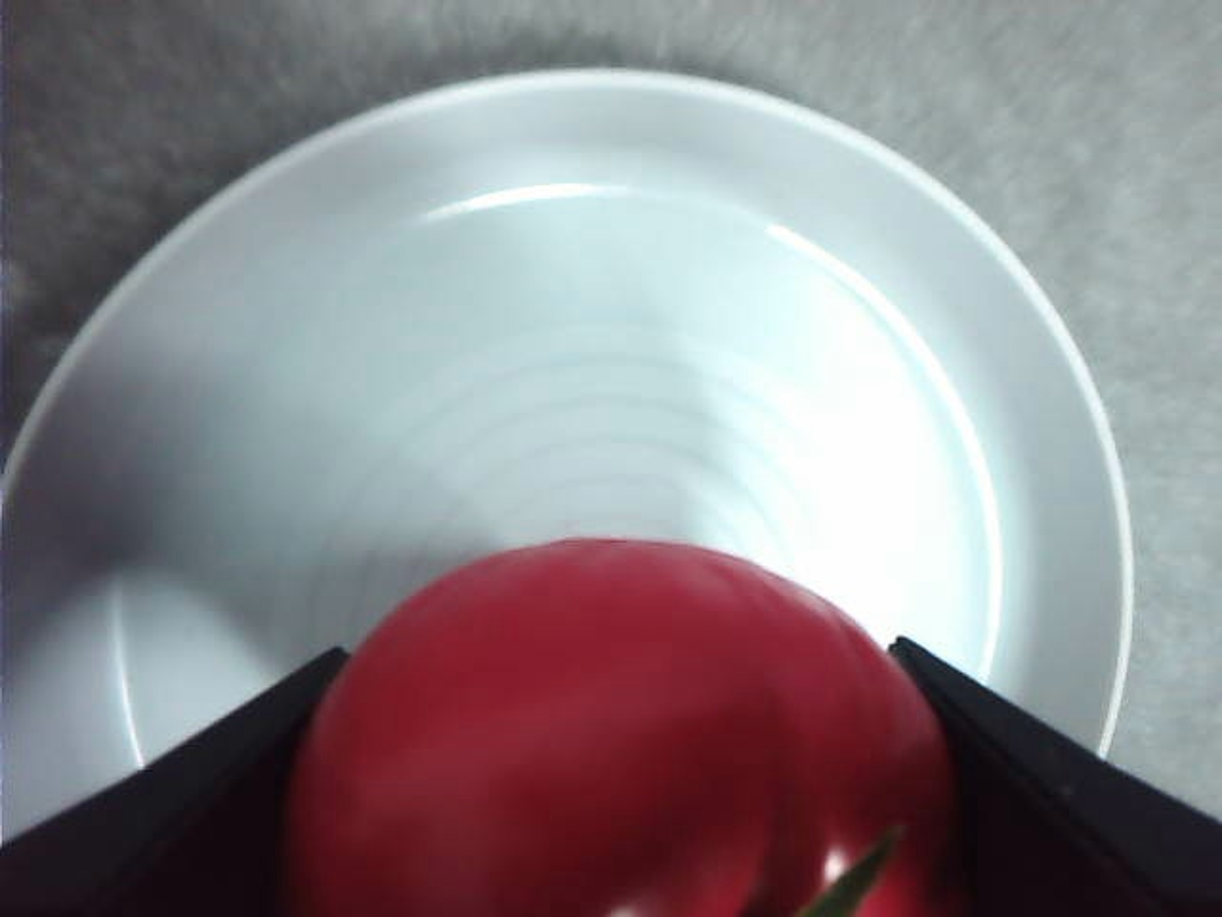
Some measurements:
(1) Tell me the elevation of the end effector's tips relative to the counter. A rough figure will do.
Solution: 4 centimeters
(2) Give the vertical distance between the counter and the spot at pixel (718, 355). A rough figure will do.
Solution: 0 centimeters
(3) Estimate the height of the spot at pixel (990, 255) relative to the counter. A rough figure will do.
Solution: 2 centimeters
